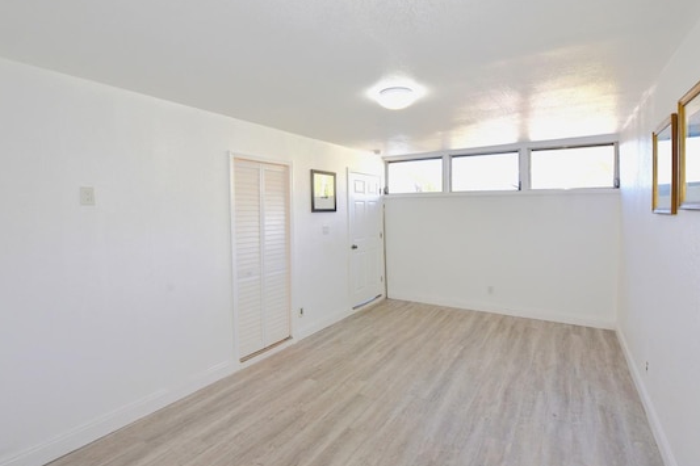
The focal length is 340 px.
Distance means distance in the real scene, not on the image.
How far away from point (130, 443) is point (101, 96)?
2.25m

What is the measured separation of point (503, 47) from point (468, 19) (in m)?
0.38

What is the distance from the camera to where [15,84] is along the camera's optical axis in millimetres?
2013

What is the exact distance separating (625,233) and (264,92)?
369cm

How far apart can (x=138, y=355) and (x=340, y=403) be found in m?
1.50

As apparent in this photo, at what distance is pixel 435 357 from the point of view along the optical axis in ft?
11.1

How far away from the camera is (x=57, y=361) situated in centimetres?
222

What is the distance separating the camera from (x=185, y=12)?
57.6 inches

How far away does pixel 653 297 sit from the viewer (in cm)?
214

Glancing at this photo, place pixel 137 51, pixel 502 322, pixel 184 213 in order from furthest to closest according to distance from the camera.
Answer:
pixel 502 322 > pixel 184 213 > pixel 137 51

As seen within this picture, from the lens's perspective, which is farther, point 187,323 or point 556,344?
point 556,344

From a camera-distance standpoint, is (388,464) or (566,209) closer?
(388,464)

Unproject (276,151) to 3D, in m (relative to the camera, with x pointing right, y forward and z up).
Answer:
(-0.75, 3.62, 0.86)

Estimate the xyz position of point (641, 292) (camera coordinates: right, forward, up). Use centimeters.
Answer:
(229, 251, -46)

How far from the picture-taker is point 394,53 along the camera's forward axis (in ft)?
5.82

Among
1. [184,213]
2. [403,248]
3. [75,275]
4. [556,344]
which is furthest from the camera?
[403,248]

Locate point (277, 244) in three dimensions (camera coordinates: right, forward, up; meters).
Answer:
(-0.75, 3.73, -0.12)

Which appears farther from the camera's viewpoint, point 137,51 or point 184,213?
point 184,213

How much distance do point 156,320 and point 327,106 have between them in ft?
6.89

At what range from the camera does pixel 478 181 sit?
4.71m

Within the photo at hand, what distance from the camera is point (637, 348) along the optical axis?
2.63 meters

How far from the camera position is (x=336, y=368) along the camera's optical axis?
324cm

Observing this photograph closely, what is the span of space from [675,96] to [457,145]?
2671 millimetres
